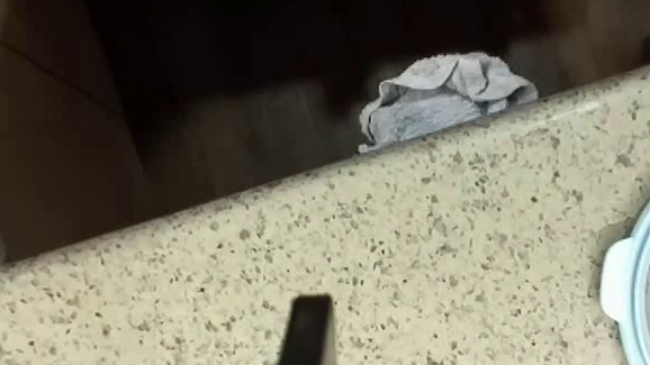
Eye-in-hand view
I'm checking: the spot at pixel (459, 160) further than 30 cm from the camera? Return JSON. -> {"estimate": true}
